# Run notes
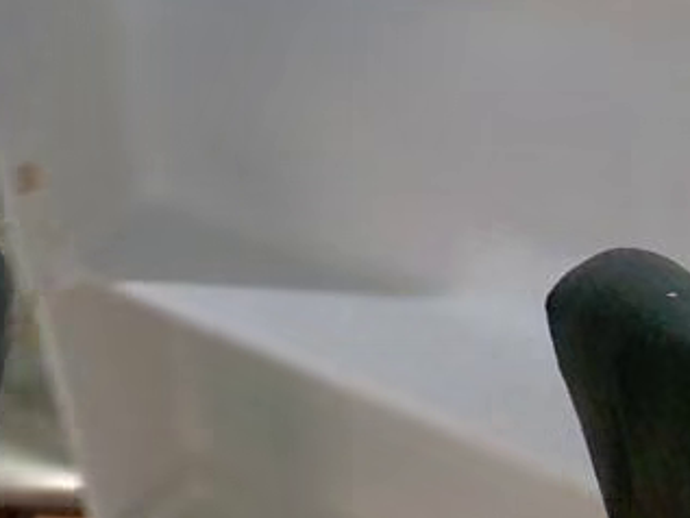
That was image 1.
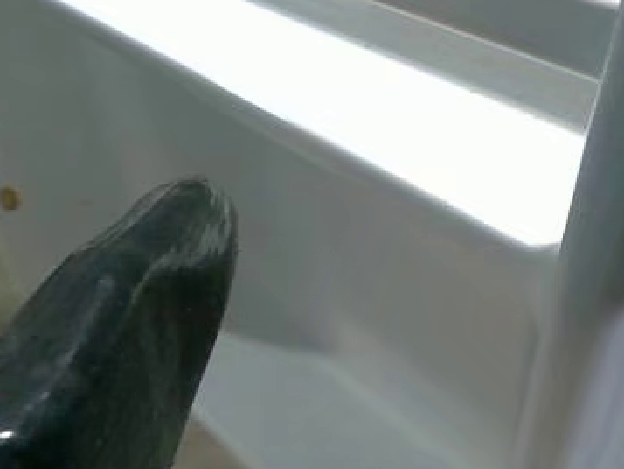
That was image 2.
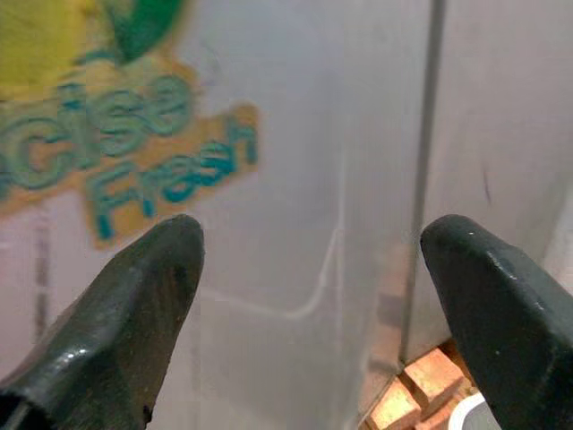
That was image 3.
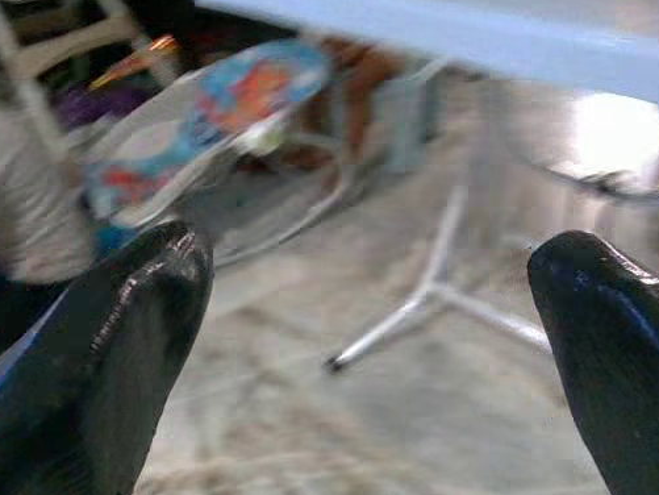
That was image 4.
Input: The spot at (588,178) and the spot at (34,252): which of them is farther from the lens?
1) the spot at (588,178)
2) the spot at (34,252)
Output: 2)
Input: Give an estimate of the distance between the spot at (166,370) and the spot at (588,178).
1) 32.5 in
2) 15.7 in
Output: 1)
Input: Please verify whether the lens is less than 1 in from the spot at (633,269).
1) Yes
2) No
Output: 2)
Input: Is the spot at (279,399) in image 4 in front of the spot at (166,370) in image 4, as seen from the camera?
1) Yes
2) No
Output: 2)
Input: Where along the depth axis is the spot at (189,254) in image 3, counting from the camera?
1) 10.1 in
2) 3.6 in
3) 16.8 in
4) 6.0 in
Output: 2)
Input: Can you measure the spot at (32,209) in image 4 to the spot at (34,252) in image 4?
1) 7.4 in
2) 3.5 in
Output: 2)
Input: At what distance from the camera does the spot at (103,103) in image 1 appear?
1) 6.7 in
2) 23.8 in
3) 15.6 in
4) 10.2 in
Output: 3)
